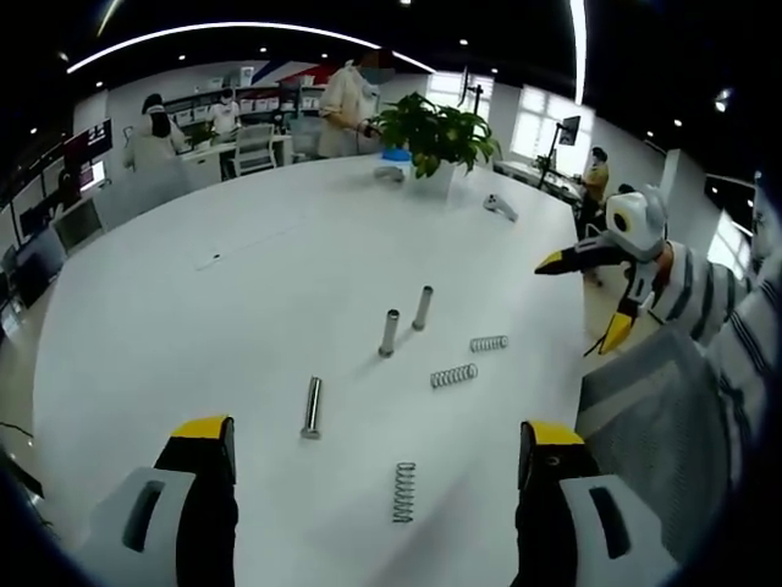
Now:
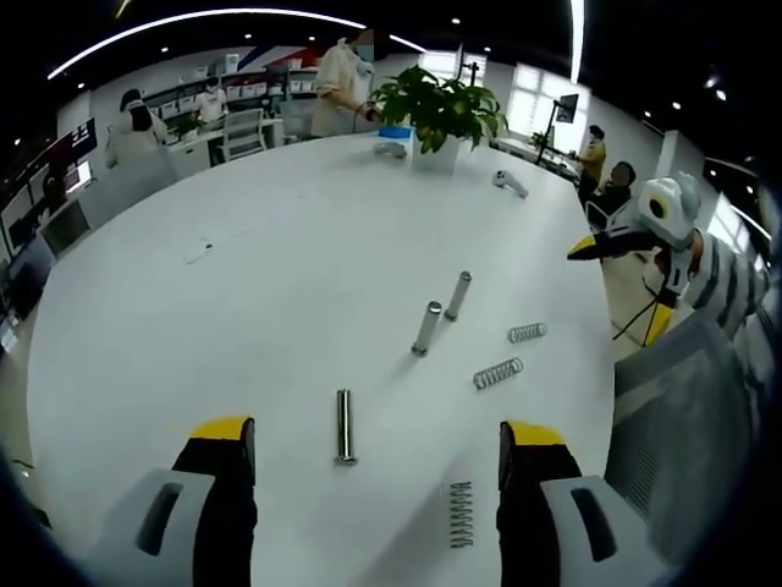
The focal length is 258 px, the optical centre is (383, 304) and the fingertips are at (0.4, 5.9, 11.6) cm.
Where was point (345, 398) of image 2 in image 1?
[317, 384]
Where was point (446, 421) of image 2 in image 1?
[401, 411]
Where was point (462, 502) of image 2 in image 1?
[406, 481]
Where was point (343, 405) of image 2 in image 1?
[315, 389]
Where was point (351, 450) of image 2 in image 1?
[316, 424]
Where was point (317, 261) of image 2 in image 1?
[310, 274]
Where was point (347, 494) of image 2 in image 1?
[311, 464]
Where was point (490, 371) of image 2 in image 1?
[445, 373]
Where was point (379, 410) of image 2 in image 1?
[344, 397]
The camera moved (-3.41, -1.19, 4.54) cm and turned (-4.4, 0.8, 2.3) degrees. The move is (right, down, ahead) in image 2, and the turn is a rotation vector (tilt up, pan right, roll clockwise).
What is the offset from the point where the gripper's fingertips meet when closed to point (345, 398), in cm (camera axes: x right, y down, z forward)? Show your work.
Same point in image 1: (317, 384)
Lens distortion: small
Corrected for the turn = (317, 384) rotated by (4.4, -0.8, -2.3) degrees = (317, 366)
Parallax in y = 366 − 398 = -32 px
Pixels from centre = 366 − 304 = 62 px
Depth = (focal length × move down − pixels from centre × move ahead) / parallax = (258 × (-1.19) − 62 × 4.54) / (-32) = (-307.02 − 281.48) / (-32) = -588.5 / (-32) = 18.4 cm
Right of the camera ≈ -2.8 cm
Down from the camera ≈ 7.1 cm
From the fingertips = (right, down, depth) − fingertips = (-2.8, 7.1, 18.4) − (0.4, 5.9, 11.6) = (-3.2, 1.2, 6.8) cm
If I closed now, would that point be between the fingertips? no
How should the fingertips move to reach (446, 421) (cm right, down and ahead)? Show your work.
Same point in image 1: (401, 411)
Lens distortion: too large to triangulate
Estimated depth ≈ 18.9 cm
Right of the camera ≈ 5.1 cm
Down from the camera ≈ 9.5 cm
From the fingertips = (right, down, depth) − fingertips = (5.1, 9.5, 18.9) − (0.4, 5.9, 11.6) = (4.7, 3.6, 7.3) cm
If I closed now, would that point be between the fingertips? no
